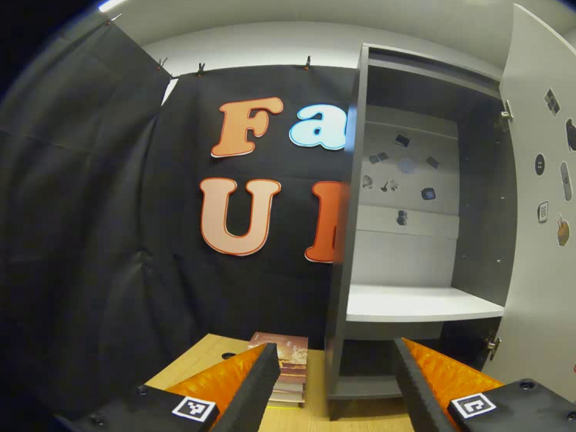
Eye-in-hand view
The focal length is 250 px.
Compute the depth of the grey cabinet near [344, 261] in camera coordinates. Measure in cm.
39.8 centimetres.
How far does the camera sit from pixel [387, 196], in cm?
Estimated at 69.2 centimetres.
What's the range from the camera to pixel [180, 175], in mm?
The depth is 1013 millimetres.
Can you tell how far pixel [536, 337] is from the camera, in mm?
About 212 millimetres from the camera.
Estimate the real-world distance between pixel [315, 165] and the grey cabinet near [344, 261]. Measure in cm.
That's roughly 61.2 centimetres.
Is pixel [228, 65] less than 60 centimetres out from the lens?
no
